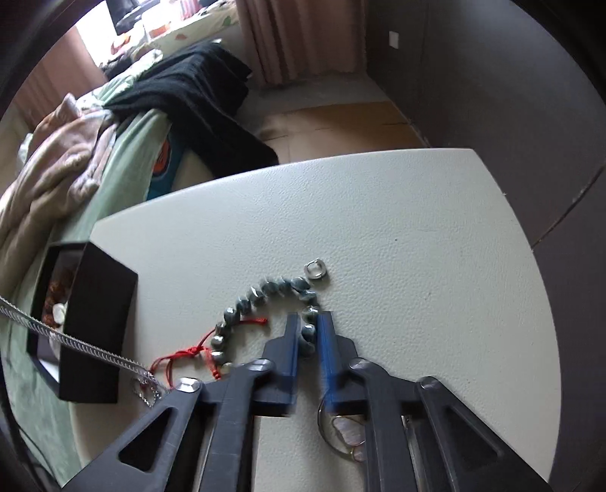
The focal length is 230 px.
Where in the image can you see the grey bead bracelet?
(265, 293)

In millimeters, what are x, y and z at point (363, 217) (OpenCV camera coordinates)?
(38, -29, 152)

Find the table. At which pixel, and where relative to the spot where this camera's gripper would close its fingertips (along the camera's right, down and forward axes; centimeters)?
[417, 246], offset (7.0, -4.5, 0.8)

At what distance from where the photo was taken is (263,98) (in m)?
1.107

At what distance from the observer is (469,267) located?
0.125 metres

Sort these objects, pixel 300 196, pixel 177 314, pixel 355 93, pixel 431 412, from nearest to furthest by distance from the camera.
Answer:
pixel 431 412 < pixel 177 314 < pixel 300 196 < pixel 355 93

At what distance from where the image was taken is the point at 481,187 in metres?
0.147

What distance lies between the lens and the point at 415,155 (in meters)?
0.170

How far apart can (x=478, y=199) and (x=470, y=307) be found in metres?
0.090

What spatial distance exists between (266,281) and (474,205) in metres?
0.163

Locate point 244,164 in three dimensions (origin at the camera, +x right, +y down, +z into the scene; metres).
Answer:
(-0.204, -0.315, 0.703)

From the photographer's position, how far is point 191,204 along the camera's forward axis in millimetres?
182

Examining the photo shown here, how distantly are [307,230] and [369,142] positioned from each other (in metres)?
0.842

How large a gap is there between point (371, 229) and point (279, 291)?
0.233 ft

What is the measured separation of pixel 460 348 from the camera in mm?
106

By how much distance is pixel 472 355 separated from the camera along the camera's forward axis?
103mm

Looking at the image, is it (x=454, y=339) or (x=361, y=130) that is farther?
(x=361, y=130)

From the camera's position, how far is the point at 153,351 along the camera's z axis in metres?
0.131

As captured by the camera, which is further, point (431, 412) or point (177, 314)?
point (177, 314)
